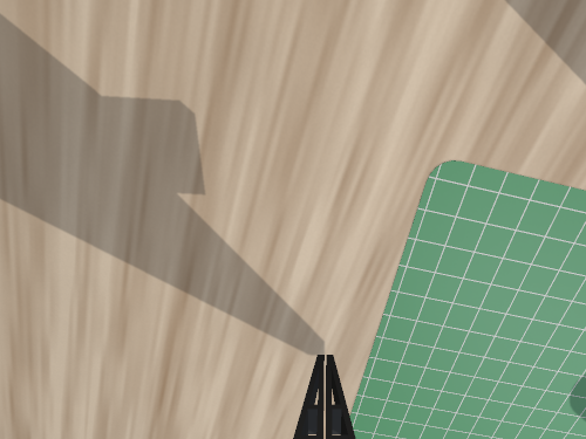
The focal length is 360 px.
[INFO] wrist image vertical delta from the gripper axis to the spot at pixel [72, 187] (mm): 67 up
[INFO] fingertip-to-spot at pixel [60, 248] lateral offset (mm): 93 to the left
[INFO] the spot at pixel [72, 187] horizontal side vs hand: left
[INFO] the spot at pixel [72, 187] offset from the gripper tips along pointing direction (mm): 8
